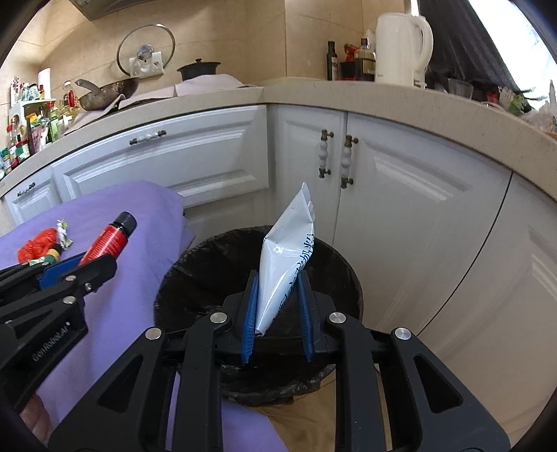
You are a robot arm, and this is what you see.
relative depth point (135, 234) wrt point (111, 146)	-24.0 cm
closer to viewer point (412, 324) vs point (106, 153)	point (412, 324)
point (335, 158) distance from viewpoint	46.4 cm
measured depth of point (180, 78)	88.6 cm
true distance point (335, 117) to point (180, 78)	99.2 cm
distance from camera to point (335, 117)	41.7 cm
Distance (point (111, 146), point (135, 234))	47.2 cm
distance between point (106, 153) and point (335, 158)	65.5 cm
